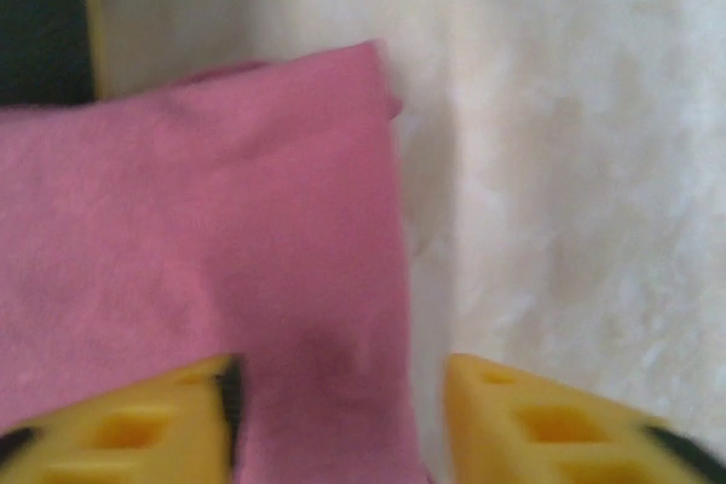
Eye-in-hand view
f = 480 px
so is the maroon cloth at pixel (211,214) left of the tool tip or what
Yes
The maroon cloth: still ahead of the fingertips after they advance 3 cm in the direction they face?
Yes
What vertical jog, in the end effector's frame, puts the fingertips in line with the maroon cloth, in cm?
up by 0.9
